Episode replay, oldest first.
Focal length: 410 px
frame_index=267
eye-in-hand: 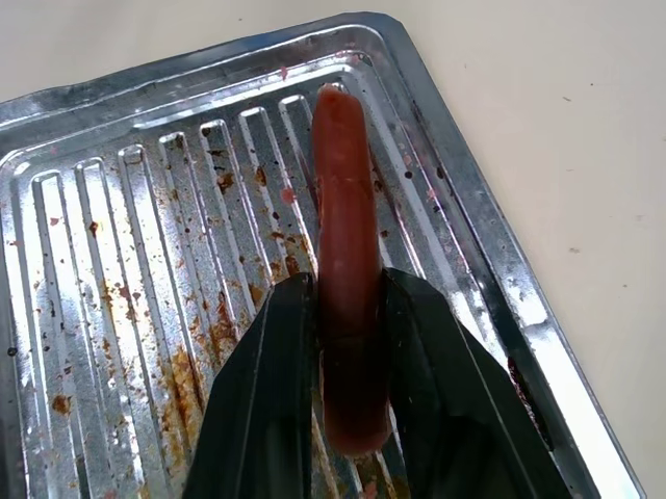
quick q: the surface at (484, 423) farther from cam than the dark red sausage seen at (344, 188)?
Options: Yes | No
No
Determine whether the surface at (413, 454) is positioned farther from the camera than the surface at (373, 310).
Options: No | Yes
No
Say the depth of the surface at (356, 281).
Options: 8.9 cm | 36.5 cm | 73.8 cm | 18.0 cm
8.9 cm
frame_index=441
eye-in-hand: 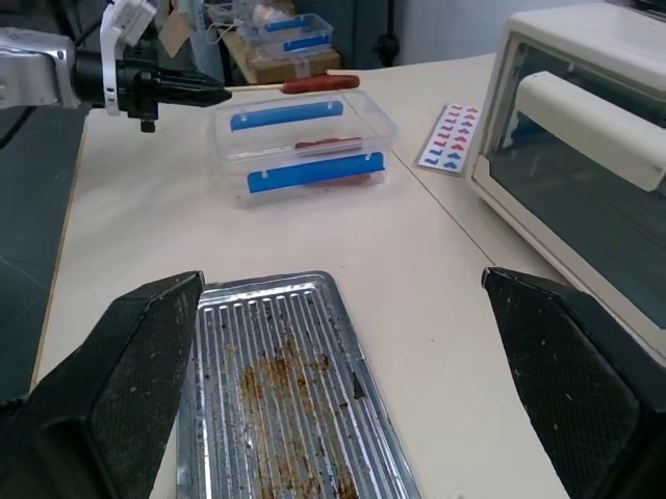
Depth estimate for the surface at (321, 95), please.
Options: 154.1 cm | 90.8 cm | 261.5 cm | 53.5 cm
53.5 cm
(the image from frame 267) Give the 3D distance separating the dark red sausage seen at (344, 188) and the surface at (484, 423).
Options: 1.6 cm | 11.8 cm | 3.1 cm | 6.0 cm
6.0 cm
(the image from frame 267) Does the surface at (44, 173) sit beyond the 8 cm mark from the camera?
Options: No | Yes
Yes
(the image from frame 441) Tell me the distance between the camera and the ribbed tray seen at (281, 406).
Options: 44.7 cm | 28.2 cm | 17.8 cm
28.2 cm
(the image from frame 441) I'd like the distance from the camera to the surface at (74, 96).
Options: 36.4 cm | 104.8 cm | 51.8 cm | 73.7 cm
36.4 cm
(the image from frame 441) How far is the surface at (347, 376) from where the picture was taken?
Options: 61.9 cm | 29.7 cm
29.7 cm
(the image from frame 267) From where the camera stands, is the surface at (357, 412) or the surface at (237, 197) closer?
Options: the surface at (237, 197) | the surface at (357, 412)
the surface at (357, 412)
